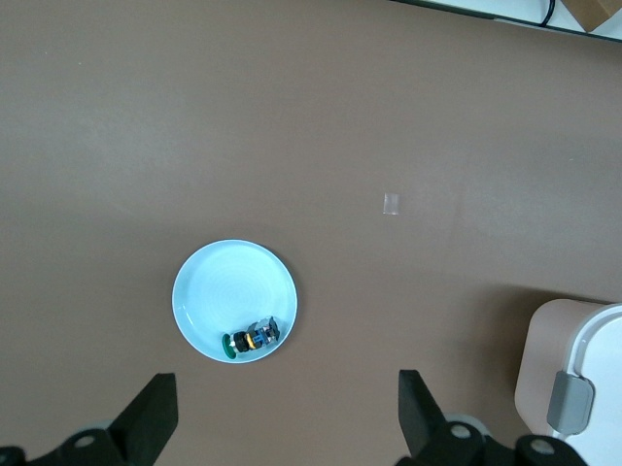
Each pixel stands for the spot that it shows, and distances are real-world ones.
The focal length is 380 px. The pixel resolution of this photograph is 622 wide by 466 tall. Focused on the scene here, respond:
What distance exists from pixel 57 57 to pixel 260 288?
1.492ft

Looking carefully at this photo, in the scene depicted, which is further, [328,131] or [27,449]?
[27,449]

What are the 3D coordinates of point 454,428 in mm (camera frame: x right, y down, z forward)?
(40, 54, 105)

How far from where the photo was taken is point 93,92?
55.3 cm

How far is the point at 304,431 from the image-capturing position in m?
0.578

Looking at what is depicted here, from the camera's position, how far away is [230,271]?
22.08 inches

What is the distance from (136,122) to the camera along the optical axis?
0.554 metres

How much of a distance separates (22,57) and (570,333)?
2.693ft

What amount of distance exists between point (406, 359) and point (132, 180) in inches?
19.34

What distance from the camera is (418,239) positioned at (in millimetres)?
551

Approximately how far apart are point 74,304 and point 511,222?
67.1cm

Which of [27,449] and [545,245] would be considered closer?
[545,245]

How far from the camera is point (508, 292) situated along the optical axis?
55.1cm

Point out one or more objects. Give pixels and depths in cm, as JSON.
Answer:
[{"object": "blue plate", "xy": [208, 281], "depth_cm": 56.3}]

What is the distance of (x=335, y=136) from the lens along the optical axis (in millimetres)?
544

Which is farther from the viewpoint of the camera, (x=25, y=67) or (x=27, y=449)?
(x=27, y=449)

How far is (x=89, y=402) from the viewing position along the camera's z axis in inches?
23.17

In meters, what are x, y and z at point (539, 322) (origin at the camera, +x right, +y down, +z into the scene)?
(0.309, 0.117, 0.511)
